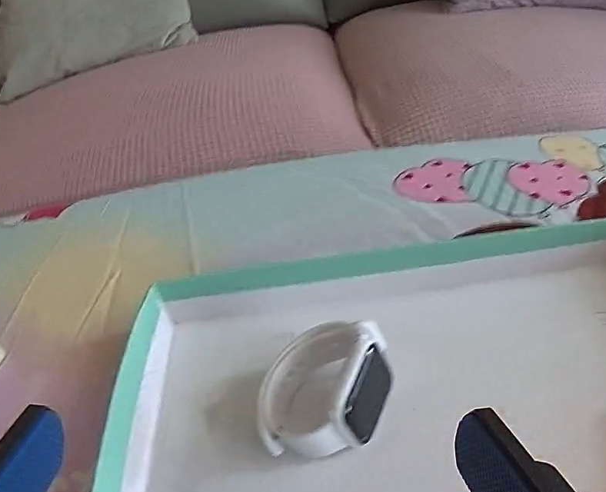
[request] Camera-to-pink cover seen at (248, 98) range?
[reply] It's about 0.503 meters away.
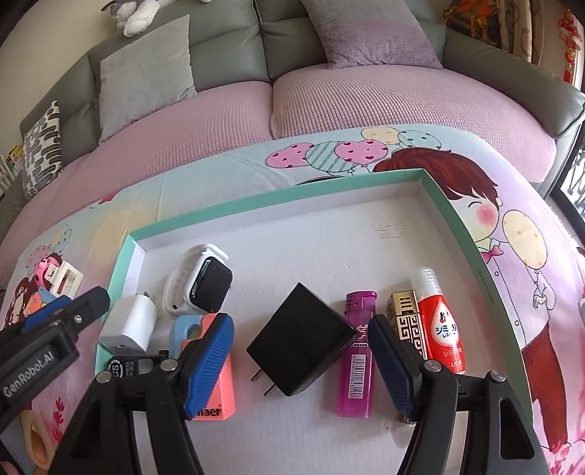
[request] Camera-to-spot at (431, 337) range?
[reply] It's about 0.114 meters away.
